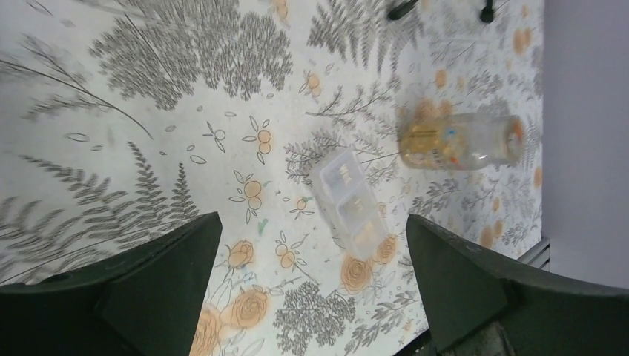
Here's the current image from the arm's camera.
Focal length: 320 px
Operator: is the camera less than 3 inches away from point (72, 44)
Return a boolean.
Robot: False
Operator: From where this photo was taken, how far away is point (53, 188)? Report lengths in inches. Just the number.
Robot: 5.9
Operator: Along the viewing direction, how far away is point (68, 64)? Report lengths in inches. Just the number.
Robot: 5.9
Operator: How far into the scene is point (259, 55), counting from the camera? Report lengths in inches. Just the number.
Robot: 8.4
